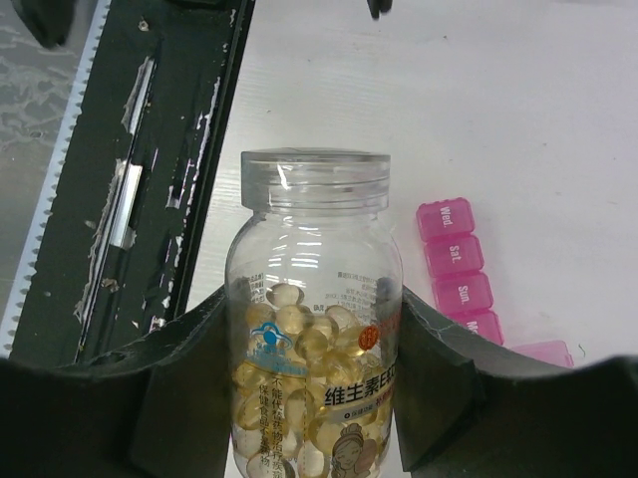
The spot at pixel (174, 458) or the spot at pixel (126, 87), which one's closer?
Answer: the spot at pixel (174, 458)
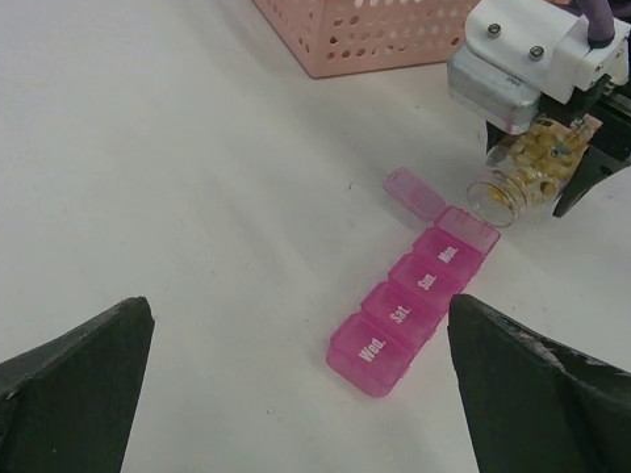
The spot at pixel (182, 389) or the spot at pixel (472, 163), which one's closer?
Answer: the spot at pixel (182, 389)
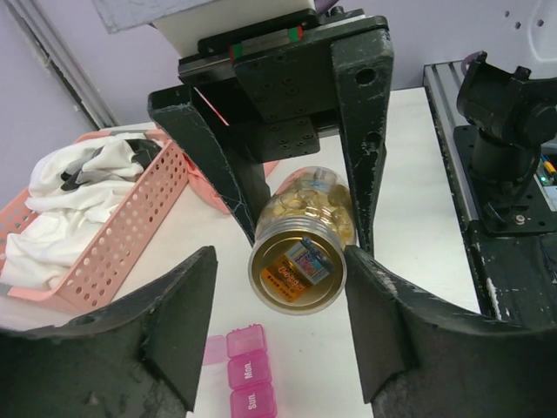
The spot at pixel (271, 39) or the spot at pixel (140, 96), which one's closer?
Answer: the spot at pixel (271, 39)
